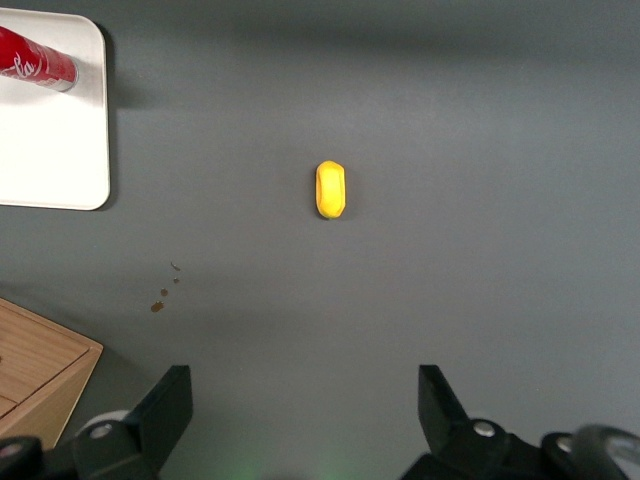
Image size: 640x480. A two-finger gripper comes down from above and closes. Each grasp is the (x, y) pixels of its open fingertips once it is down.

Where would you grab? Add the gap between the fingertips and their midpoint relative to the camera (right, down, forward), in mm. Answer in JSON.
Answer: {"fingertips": [[310, 190], [349, 189]], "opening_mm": 59, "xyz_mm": [8, -76, 577]}

